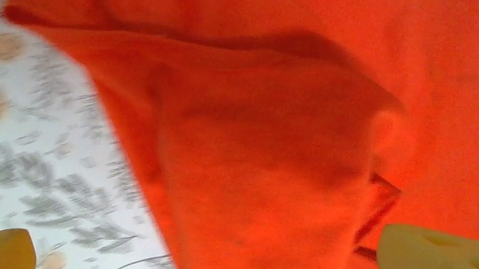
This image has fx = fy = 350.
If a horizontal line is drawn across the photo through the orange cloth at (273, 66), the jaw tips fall below it.
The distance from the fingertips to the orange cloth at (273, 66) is 5.7 inches.
